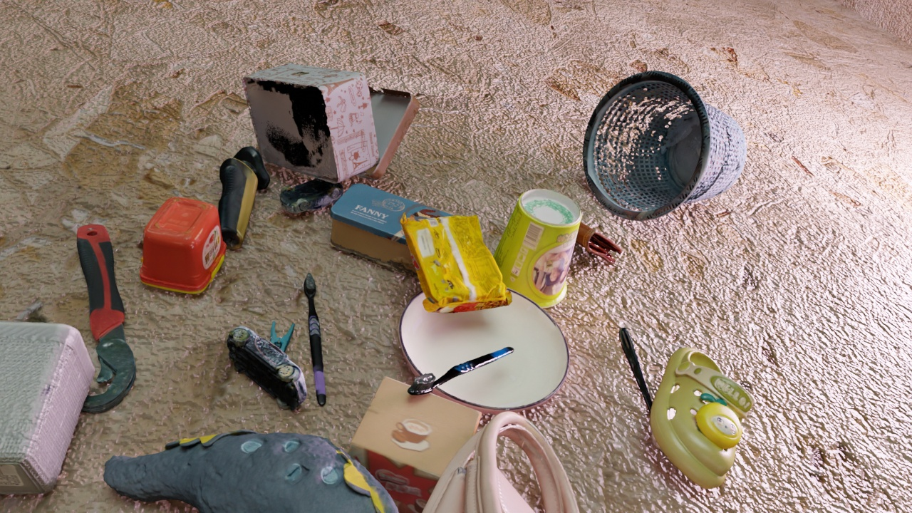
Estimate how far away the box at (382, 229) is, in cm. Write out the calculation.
Edges: (353, 184), (446, 216)
True span ≈ 12.7 cm
Span in the image = √((446 − 353)² + (216 − 184)²) = 98 px
Focal length ≈ 650 px
Depth = focal length × true span / span in the image = 650 × 12.7 / 98 = 84.2 cm
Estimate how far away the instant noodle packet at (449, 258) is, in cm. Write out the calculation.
Edges: (402, 216), (511, 301)
True span ≈ 15.8 cm
Span in the image = √((511 − 402)² + (301 − 216)²) = 138 px
Depth = focal length × true span / span in the image = 650 × 15.8 / 138 = 74.4 cm
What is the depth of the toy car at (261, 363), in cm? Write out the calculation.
Edges: (227, 337), (306, 395)
True span ≈ 9.7 cm
Span in the image = √((306 − 227)² + (395 − 337)²) = 98 px
Depth = focal length × true span / span in the image = 650 × 9.7 / 98 = 64.3 cm
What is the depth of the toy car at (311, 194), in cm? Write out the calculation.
Edges: (281, 204), (341, 185)
True span ≈ 8.6 cm
Span in the image = √((341 − 281)² + (204 − 185)²) = 63 px
Depth = focal length × true span / span in the image = 650 × 8.6 / 63 = 88.7 cm
